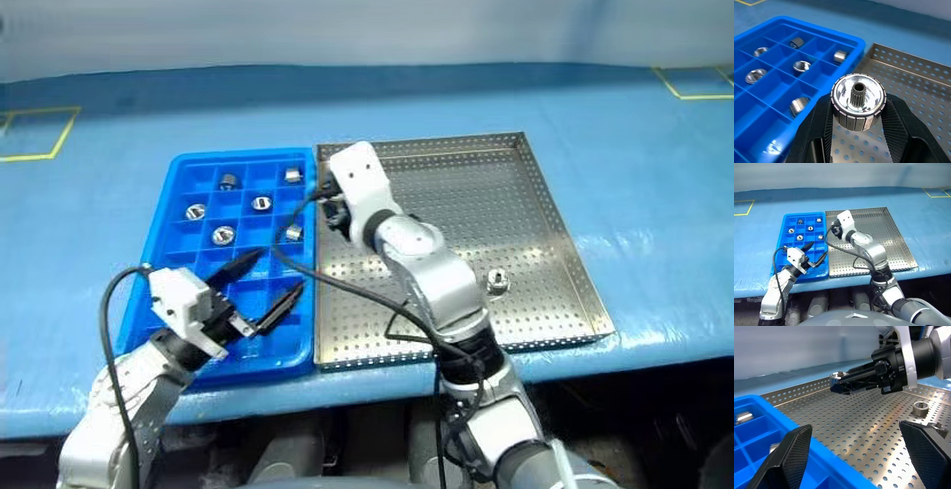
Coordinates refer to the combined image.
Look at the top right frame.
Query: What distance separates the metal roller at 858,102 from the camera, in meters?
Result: It's 0.083m away.
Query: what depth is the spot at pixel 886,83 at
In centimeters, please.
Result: Somewhere near 26.1cm.
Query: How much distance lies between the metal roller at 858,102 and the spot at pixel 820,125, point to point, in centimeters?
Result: About 3.0cm apart.
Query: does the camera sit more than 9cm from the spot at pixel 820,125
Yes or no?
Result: No
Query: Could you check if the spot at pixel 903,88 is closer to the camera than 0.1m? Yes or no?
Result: No
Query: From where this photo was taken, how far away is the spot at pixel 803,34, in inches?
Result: It's roughly 11.9in from the lens.
